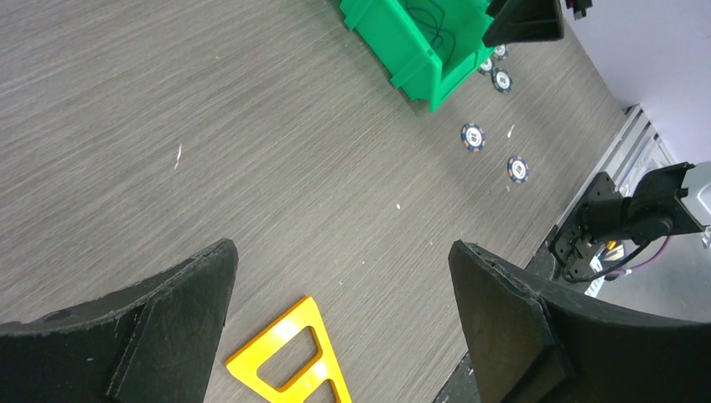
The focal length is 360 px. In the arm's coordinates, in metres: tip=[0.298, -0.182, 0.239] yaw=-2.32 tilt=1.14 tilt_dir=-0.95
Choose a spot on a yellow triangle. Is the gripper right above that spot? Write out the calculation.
Yellow triangle: at (319, 371)
Going straight down, the gripper lands at: (258, 268)
Error right in the image: about 0.062 m
Error up in the image: about -0.097 m
Image right, in the arm's axes = (cos(yaw), sin(yaw)) = (cos(-2.32), sin(-2.32)) = (-0.681, -0.732)
Image up, in the arm's axes = (-sin(yaw), cos(yaw)) = (0.732, -0.681)
Move = error right * image right + error up * image up = 0.062 * (-0.681, -0.732) + (-0.097) * (0.732, -0.681) = (-0.113, 0.021) m
Target = tip + move = (0.298, -0.182) + (-0.113, 0.021) = (0.185, -0.161) m
Length of the move = sqrt((-0.113)^2 + 0.021^2) = 0.115 m
Lined up (within 0.02 m)? 0.115 >= 0.02, so no
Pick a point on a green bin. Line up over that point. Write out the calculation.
Green bin: at (416, 50)
Going straight down, the gripper lands at: (258, 268)
Error right in the image: about 0.147 m
Error up in the image: about 0.238 m
Image right, in the arm's axes = (cos(yaw), sin(yaw)) = (cos(-2.32), sin(-2.32)) = (-0.681, -0.732)
Image up, in the arm's axes = (-sin(yaw), cos(yaw)) = (0.732, -0.681)
Move = error right * image right + error up * image up = 0.147 * (-0.681, -0.732) + 0.238 * (0.732, -0.681) = (0.074, -0.270) m
Target = tip + move = (0.298, -0.182) + (0.074, -0.270) = (0.372, -0.452) m
Length of the move = sqrt(0.074^2 + (-0.270)^2) = 0.280 m
Lined up to begin with (within 0.02 m)? 0.280 >= 0.02, so no
